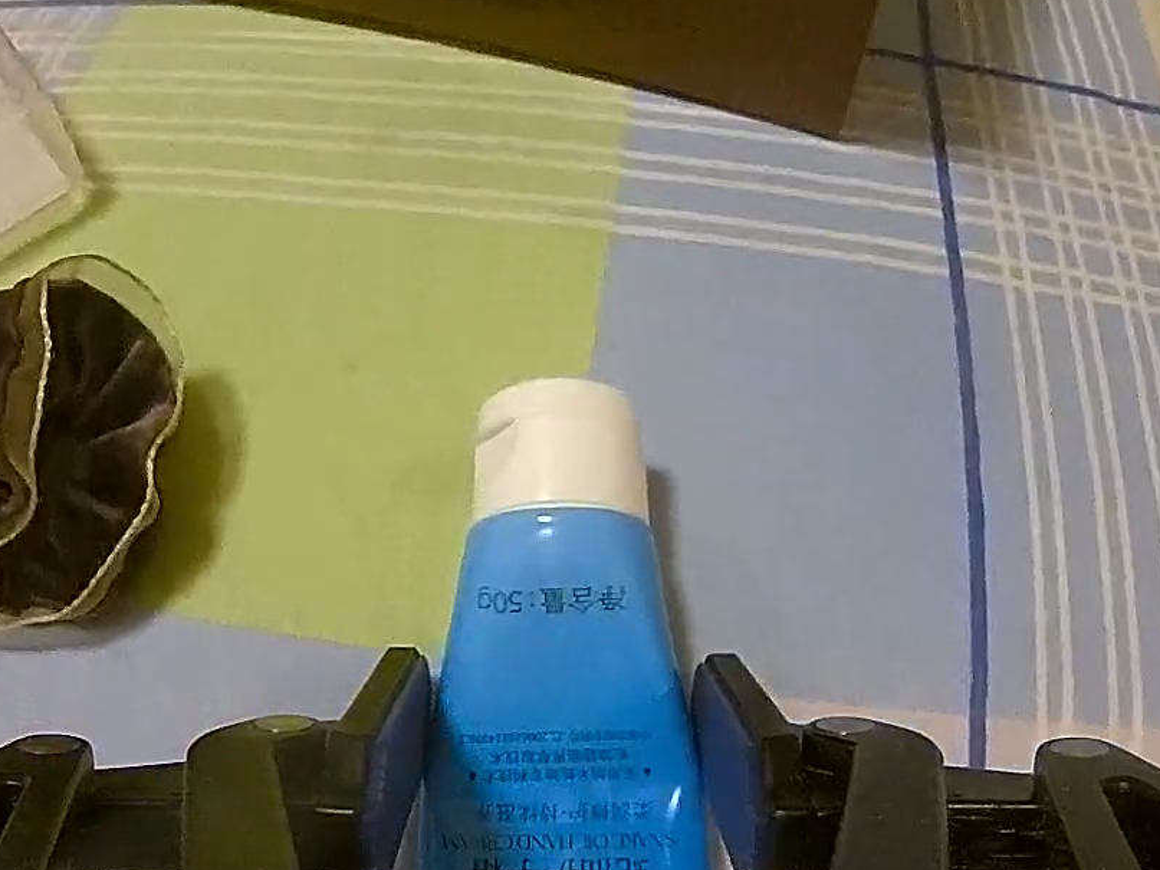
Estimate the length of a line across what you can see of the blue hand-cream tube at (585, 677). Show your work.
Actual span ≈ 3.2 cm
Edges: (437, 677), (683, 677)
Span in pixels = 683 - 437 = 246 px
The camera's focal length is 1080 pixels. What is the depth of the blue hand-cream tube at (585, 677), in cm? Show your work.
Distance from the camera = focal length * actual span / span in pixels = 1080 * 3.2 / 246 = 14.0 cm
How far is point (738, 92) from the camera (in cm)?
24.1
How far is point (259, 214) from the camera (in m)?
0.228
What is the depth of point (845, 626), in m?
0.178
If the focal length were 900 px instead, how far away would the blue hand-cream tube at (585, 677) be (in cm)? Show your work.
Distance from the camera = focal length * actual span / span in pixels = 900 * 3.2 / 246 = 11.7 cm
